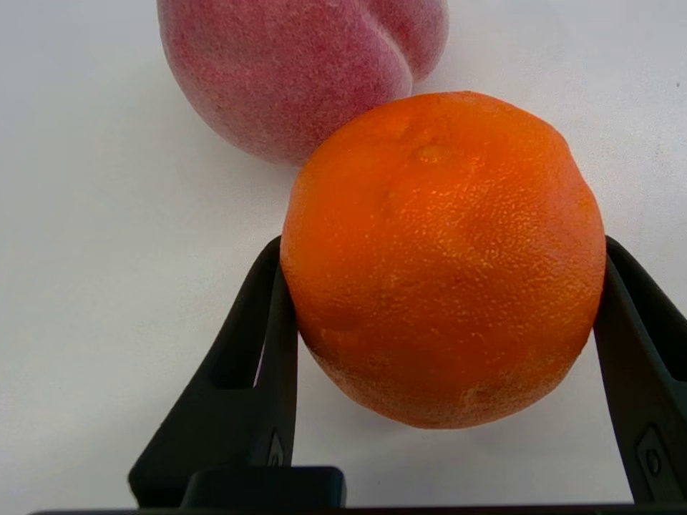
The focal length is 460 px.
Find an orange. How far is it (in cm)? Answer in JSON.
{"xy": [442, 260], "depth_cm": 7.8}
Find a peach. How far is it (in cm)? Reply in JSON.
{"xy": [297, 68], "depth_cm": 9.6}
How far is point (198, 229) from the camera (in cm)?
15.5
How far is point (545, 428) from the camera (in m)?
0.15
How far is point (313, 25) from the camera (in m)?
0.09
